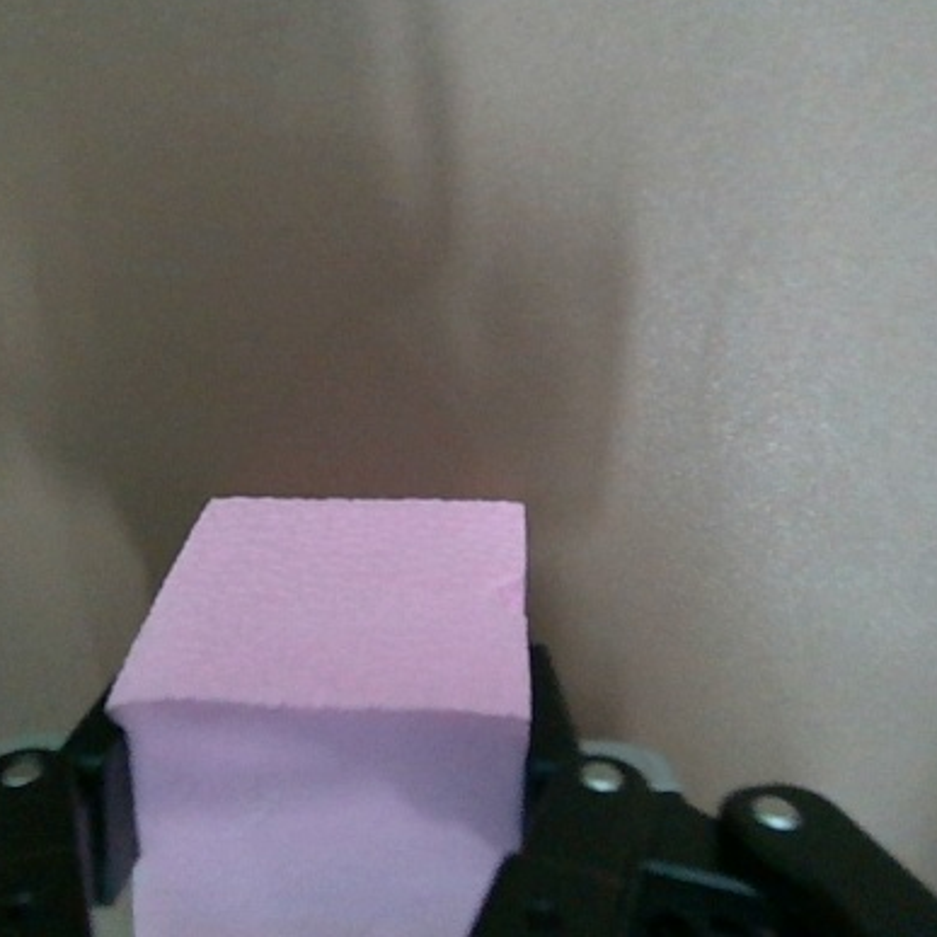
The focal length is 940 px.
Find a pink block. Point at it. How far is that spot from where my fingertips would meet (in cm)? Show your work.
Where the fingertips would meet: pixel (343, 721), depth ≈ 16.4 cm
Pink block: pixel (323, 693), depth ≈ 12.1 cm
Forward = object depth − fingertip depth = 12.1 − 16.4 = -4.3 cm
Right of the fingertips ≈ 0.0 cm
Down from the fingertips ≈ -2.0 cm
Distance = √(forward² + right² + down²) = √((-4.3)² + 0.0² + (-2.0)²) = 4.7 cm
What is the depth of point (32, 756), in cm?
11.7
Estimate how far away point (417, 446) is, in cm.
16.9
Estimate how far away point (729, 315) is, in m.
0.16
